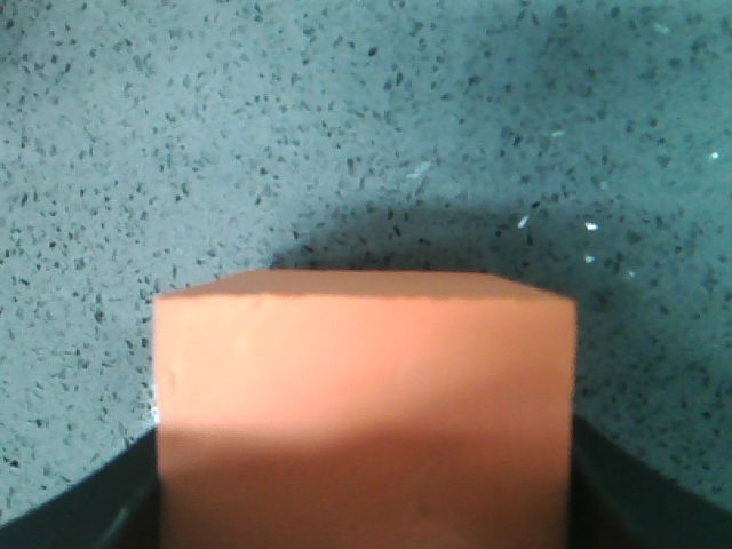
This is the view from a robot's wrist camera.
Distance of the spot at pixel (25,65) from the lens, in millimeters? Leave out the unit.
155

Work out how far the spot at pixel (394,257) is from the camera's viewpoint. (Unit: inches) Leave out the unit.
5.6

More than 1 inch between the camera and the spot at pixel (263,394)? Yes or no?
yes

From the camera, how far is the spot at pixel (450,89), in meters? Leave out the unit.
0.142

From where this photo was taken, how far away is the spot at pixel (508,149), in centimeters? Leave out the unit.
14.0

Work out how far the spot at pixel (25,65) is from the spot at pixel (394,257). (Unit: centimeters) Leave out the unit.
11.4

